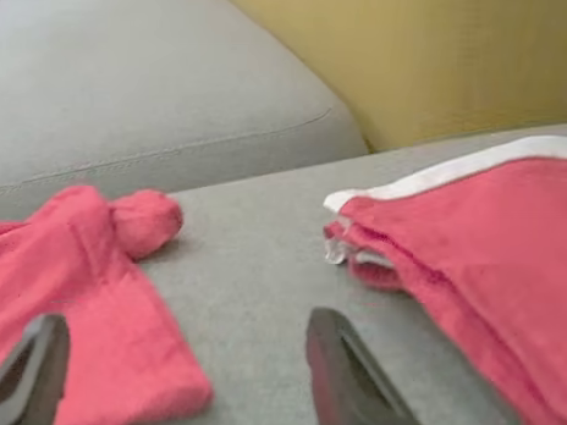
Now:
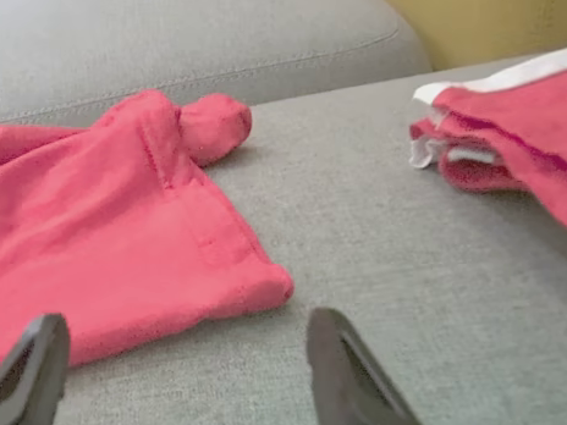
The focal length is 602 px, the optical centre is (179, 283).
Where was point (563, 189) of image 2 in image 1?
[448, 302]
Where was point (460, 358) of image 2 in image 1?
out of view
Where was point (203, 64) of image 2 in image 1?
[148, 141]
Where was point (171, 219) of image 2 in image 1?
[103, 318]
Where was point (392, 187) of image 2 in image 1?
[309, 284]
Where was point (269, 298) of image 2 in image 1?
[191, 402]
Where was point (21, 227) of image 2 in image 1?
out of view
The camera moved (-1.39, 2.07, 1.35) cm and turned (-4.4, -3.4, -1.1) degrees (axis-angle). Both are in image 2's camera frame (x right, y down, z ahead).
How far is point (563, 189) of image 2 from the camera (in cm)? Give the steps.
Match in image 1: (448, 302)
Lens distortion: small
With the camera's turn undone = (448, 302) rotated by (4.4, 3.4, 1.1) degrees = (492, 261)
Parallax in y = 261 − 189 = 72 px
Pixels from centre = 261 − 283 = -22 px
Depth = (focal length × move down − pixels from centre × move ahead) ÷ parallax = (602 × 2.07 − (-22) × 1.35) ÷ 72 = (1246.14 − (-29.7)) ÷ 72 = 1275.84 ÷ 72 = 17.7 cm
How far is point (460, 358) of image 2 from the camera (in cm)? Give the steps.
Match in image 1: out of view, so can't triangulate
Depth ≈ 17.0 cm
